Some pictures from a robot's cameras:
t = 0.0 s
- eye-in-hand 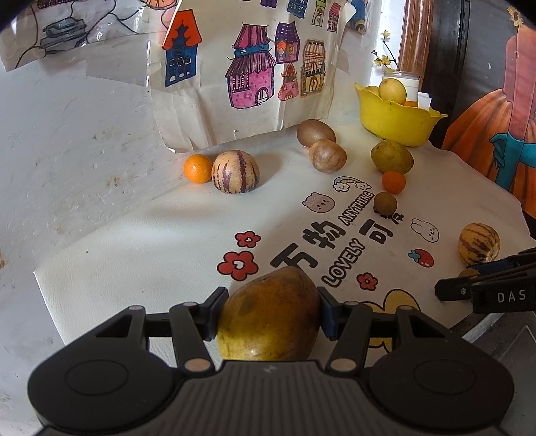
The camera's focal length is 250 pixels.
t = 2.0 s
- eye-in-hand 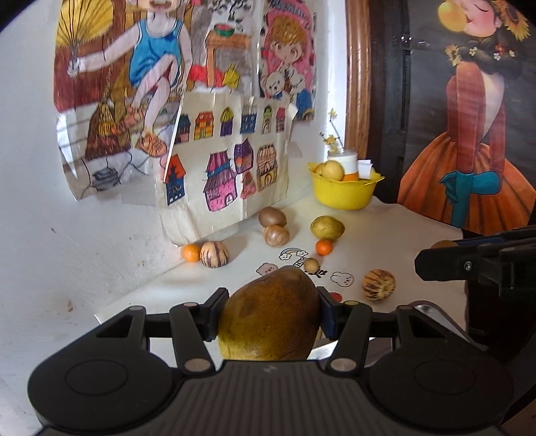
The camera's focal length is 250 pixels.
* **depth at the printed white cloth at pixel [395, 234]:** 551 mm
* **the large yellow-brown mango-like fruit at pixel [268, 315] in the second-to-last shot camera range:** 105 mm
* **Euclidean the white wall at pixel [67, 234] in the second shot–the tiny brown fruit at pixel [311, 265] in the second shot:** 395 mm
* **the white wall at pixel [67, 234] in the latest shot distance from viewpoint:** 259 mm
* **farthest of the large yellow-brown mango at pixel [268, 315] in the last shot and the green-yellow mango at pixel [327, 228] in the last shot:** the green-yellow mango
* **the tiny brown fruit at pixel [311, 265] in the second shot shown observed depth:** 427 mm
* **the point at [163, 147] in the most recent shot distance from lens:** 349 mm
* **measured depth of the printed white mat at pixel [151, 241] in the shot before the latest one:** 204 mm
